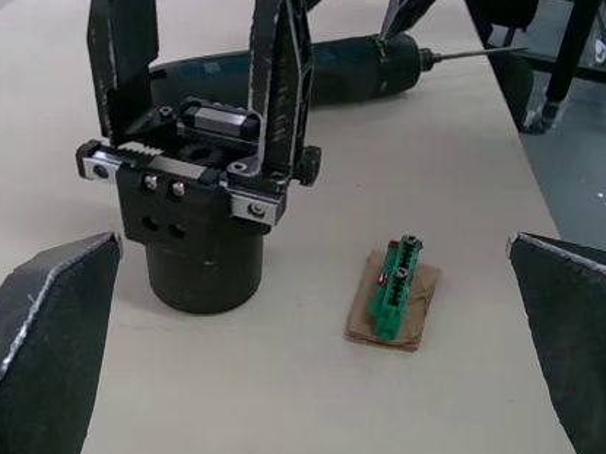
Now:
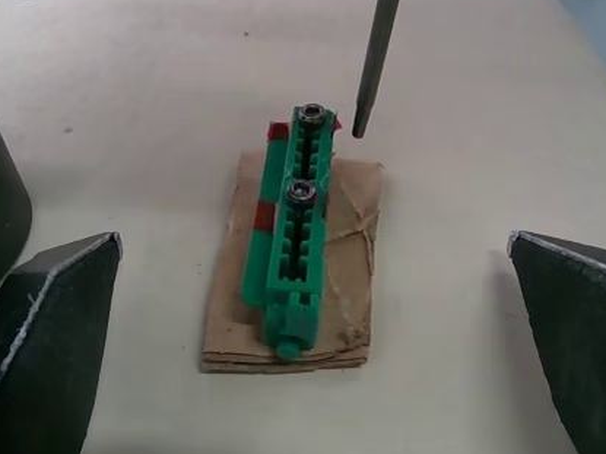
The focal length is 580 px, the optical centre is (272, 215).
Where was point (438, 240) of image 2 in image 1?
[455, 303]
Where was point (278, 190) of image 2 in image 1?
[390, 271]
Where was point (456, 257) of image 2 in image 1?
[462, 312]
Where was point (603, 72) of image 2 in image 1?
[556, 230]
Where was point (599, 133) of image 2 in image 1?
hidden
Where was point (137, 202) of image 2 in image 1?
[311, 267]
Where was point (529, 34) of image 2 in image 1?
[519, 203]
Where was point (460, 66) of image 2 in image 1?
[477, 217]
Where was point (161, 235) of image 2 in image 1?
[323, 284]
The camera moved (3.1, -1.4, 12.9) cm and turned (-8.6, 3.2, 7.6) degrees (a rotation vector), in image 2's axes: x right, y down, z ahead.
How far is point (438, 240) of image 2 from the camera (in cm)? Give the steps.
Same point in image 1: (455, 303)
Lens distortion: small
With the camera's turn undone = (455, 303) rotated by (8.6, -3.2, -7.6) degrees = (423, 193)
Parallax in y = 193 − 240 = -47 px
Pixels from centre = 193 − 215 = -22 px
Depth = (focal length × move down − pixels from centre × move ahead) / parallax = (580 × (-1.4) − (-22) × 12.9) / (-47) = (-812 − (-283.8)) / (-47) = -528.2 / (-47) = 11.2 cm
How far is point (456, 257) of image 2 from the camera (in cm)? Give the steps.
Same point in image 1: (462, 312)
Lens distortion: small
With the camera's turn undone = (462, 312) rotated by (8.6, -3.2, -7.6) degrees = (430, 200)
Parallax in y = 200 − 257 = -57 px
Pixels from centre = 200 − 215 = -15 px
Depth = (focal length × move down − pixels from centre × move ahead) / parallax = (580 × (-1.4) − (-15) × 12.9) / (-57) = (-812 − (-193.5)) / (-57) = -618.5 / (-57) = 10.9 cm
